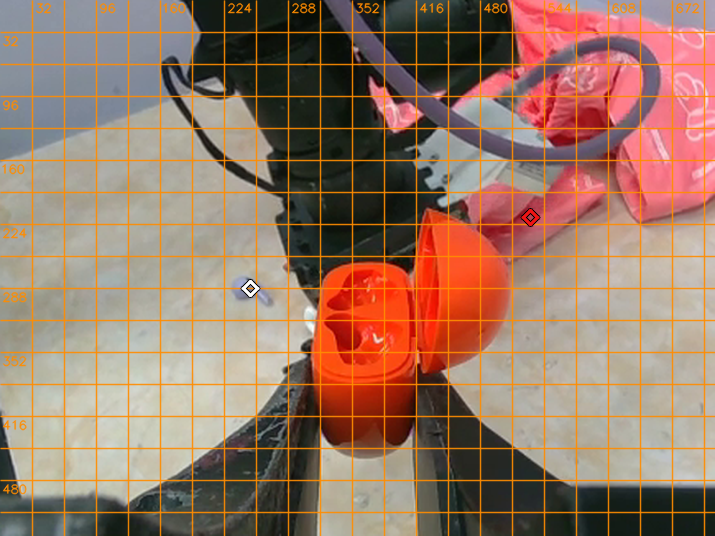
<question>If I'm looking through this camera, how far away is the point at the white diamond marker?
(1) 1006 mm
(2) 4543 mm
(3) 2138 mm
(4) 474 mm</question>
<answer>4</answer>
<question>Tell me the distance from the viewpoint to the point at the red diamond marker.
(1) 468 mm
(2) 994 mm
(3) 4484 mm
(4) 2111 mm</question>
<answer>1</answer>
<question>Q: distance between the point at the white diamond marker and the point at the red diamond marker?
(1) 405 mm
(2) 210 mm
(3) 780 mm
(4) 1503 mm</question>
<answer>2</answer>
